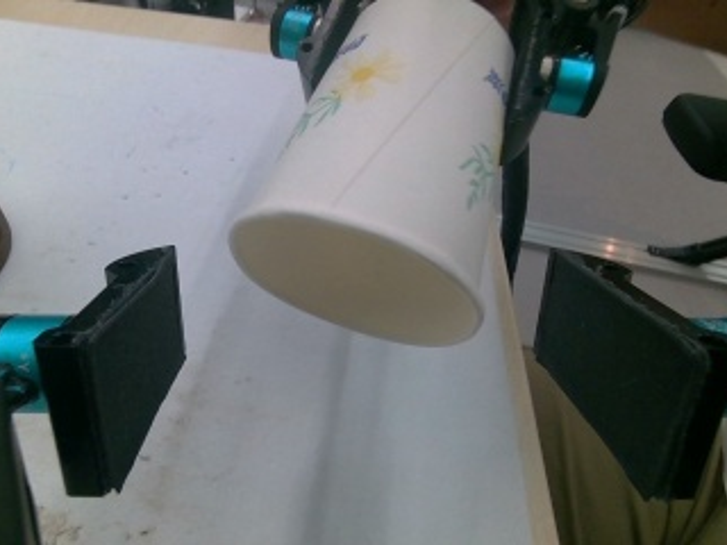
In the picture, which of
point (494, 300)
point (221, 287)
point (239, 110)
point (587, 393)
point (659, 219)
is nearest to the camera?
point (587, 393)

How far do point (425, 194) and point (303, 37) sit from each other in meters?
0.083

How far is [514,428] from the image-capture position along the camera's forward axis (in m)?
0.223

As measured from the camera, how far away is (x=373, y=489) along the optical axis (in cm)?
19.3

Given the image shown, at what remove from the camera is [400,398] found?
22.4cm

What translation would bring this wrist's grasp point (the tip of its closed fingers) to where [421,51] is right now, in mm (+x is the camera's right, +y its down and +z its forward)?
(15, -61, 9)

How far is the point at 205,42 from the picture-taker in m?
0.460

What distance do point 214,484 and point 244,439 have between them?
0.021 meters

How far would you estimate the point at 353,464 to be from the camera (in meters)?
0.199

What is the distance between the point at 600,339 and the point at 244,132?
1.062 ft

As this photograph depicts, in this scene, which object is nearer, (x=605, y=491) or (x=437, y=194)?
(x=437, y=194)

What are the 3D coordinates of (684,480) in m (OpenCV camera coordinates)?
(0.042, 0.027, 0.069)

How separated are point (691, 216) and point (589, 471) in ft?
3.971

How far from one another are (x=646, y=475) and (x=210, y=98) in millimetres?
391

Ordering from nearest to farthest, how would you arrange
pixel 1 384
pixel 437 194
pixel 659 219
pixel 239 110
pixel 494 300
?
pixel 1 384
pixel 437 194
pixel 494 300
pixel 239 110
pixel 659 219

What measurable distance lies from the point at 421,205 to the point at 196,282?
0.596 feet

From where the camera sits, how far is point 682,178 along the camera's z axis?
141.0cm

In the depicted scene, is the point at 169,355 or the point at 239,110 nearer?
the point at 169,355

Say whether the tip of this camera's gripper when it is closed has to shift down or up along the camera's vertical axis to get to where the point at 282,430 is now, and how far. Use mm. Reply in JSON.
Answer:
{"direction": "down", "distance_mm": 60}

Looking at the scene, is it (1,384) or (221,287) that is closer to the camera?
(1,384)

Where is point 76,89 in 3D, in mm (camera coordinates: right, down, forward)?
(-227, -145, 366)

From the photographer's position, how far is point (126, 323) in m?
0.073

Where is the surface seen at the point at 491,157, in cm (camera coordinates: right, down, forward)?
(3.0, -2.7, 12.0)

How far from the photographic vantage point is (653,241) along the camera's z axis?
119.5 centimetres

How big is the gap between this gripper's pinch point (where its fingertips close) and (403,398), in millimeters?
123

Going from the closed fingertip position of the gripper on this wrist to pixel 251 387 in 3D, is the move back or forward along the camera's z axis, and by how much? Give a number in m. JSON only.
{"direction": "forward", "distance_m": 0.102}

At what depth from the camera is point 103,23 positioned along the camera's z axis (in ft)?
1.506
